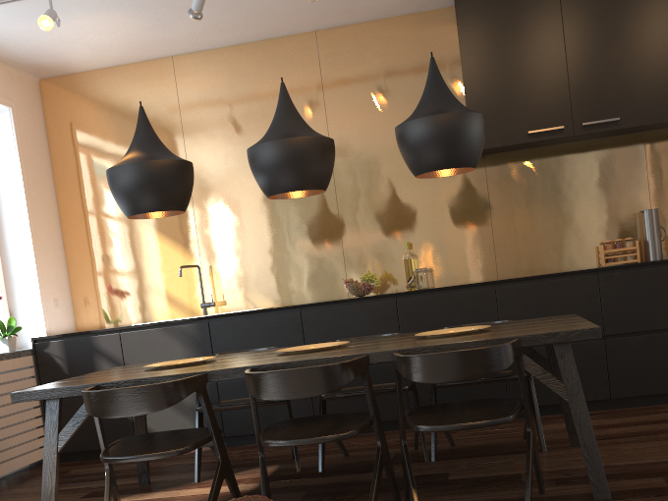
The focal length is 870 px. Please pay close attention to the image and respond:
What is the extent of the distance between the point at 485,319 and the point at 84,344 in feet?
8.85

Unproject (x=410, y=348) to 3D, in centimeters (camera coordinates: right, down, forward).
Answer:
(30, 39, 345)

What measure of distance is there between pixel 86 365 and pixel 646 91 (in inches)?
160

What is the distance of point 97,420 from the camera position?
3.64 meters

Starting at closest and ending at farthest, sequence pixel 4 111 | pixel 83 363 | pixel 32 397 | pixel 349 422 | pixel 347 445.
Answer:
pixel 349 422, pixel 32 397, pixel 347 445, pixel 83 363, pixel 4 111

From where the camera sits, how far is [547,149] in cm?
608

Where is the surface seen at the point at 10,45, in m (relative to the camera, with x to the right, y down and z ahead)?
(-2.10, -1.32, 5.94)

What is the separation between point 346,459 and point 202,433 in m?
1.33

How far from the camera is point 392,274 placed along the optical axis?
6.25 meters

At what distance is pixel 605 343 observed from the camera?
17.4 ft

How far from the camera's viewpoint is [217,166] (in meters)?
6.51

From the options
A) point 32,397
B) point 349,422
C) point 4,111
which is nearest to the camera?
point 349,422

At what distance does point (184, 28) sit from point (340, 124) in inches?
48.2

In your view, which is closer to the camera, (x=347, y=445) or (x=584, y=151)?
(x=347, y=445)

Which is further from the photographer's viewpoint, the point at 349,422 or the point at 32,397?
the point at 32,397

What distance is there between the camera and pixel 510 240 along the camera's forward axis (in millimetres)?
6110

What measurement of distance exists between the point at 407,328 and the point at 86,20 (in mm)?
2752

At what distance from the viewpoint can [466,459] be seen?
14.4 ft

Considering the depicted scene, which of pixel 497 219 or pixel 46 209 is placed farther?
pixel 46 209

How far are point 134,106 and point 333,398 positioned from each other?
10.1ft

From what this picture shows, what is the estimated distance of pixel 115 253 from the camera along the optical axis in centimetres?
664

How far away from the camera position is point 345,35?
636 cm

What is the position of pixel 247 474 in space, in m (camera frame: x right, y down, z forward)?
(-0.48, 1.23, 4.70)
